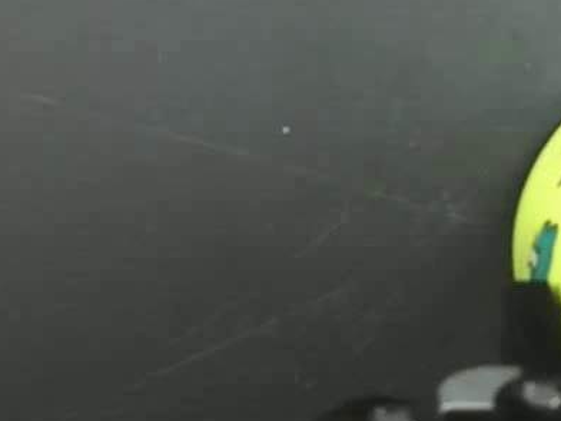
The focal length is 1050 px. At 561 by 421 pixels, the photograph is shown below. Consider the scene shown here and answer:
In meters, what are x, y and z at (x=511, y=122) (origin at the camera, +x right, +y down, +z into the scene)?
(0.051, -0.019, 0.226)

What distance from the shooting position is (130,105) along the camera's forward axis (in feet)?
0.778

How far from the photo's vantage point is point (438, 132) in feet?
0.750

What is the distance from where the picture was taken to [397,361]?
0.244m

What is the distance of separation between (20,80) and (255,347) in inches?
3.13

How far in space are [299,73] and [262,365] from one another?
7.0cm

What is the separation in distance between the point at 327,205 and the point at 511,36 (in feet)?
0.181

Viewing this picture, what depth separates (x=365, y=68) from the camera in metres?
0.227

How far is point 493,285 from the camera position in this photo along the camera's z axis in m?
0.236

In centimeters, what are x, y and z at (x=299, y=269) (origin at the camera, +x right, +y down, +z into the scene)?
(0.5, 1.4, 24.1)

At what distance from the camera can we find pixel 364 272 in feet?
0.786

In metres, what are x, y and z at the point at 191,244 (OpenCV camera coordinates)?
(-0.020, 0.008, 0.243)

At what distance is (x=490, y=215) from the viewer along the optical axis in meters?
0.231

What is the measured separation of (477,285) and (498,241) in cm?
1.2

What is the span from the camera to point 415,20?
22.3 centimetres

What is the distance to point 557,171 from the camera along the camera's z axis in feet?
0.649
